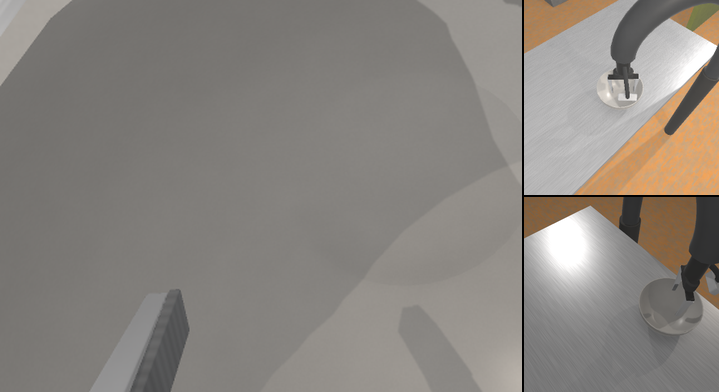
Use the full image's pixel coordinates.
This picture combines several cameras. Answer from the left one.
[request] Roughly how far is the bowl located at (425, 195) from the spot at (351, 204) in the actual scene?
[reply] around 2.3 cm
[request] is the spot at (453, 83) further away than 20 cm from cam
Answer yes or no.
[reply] no
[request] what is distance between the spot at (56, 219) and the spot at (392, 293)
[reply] around 10.9 cm
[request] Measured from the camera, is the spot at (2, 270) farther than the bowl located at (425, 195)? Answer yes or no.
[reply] no
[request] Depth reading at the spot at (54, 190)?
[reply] around 11.8 cm
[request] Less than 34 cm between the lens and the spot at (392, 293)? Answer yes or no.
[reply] yes
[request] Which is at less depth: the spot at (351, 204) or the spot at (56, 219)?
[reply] the spot at (56, 219)
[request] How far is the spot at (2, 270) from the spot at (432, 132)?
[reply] around 10.9 cm
